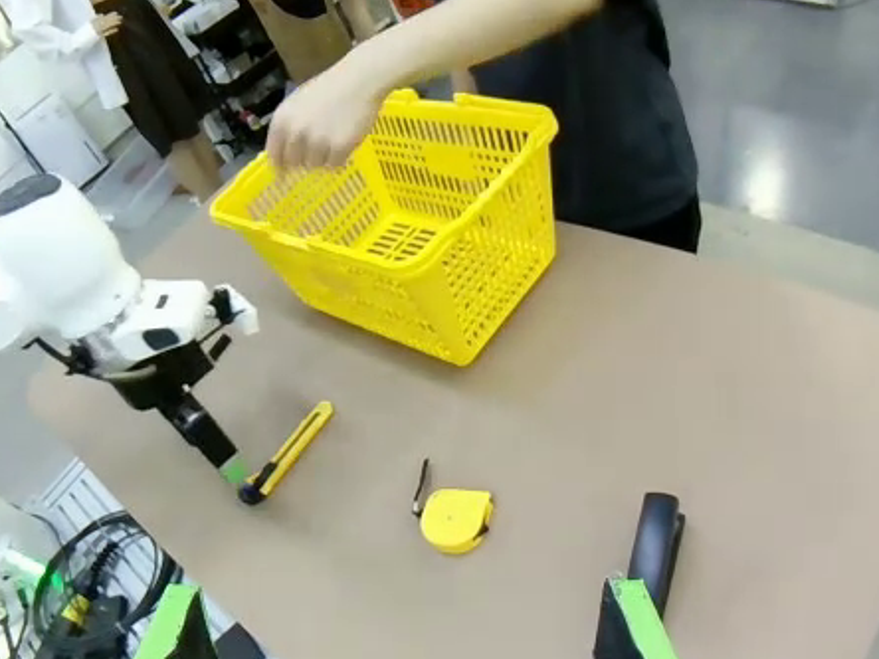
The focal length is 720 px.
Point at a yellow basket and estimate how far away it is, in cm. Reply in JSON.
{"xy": [404, 220], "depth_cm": 96.8}
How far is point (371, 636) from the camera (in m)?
0.61
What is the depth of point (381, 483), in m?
0.71
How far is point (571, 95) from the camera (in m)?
0.84
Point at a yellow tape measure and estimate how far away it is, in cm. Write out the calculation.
Position in the image: (456, 519)
Opposite edges: (430, 543), (459, 489)
Size in pixels = √((459 - 430)² + (543 - 489)²) = 61 px
True size ≈ 5.7 cm
Depth = focal length × true size / size in pixels = 720 × 5.7 / 61 = 67.3 cm
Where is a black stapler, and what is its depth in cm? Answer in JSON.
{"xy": [658, 549], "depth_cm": 51.2}
